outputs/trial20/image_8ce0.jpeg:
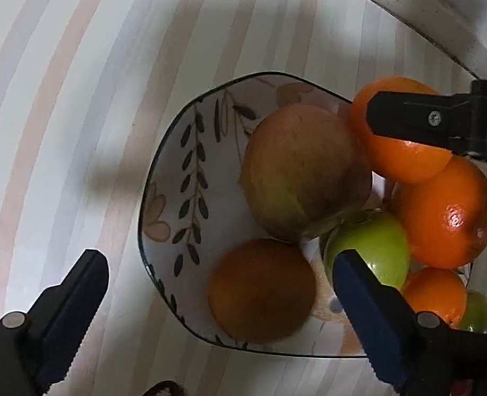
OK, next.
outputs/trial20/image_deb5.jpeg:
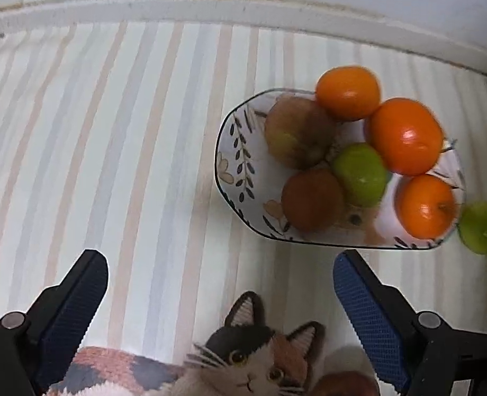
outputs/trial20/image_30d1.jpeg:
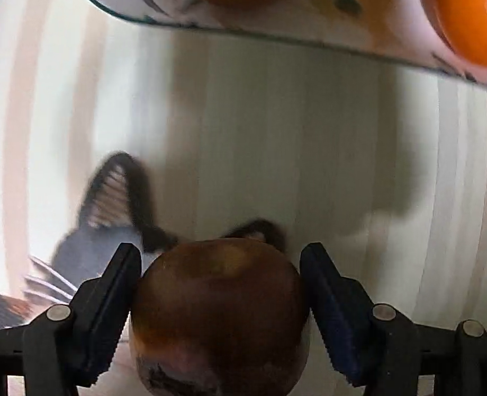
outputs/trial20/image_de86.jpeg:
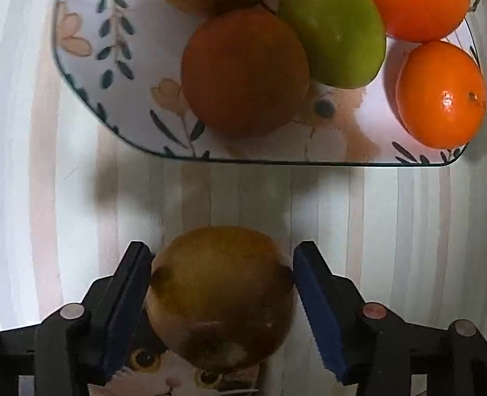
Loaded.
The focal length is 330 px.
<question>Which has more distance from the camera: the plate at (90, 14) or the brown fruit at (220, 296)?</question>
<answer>the plate</answer>
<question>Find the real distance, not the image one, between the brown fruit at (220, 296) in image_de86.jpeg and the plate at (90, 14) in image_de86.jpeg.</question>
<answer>~138 mm</answer>
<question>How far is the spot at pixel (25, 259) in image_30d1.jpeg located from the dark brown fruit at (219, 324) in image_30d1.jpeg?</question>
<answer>~107 mm</answer>
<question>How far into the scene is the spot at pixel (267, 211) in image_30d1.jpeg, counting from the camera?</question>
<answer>~136 mm</answer>
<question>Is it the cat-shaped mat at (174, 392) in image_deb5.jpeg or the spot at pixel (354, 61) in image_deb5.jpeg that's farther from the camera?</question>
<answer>the spot at pixel (354, 61) in image_deb5.jpeg</answer>
